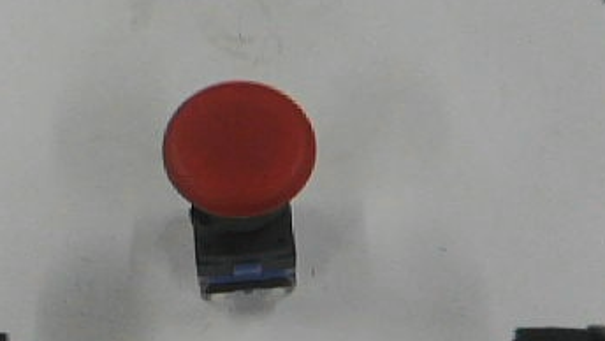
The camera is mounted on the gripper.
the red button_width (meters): 0.036
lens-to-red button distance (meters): 0.208
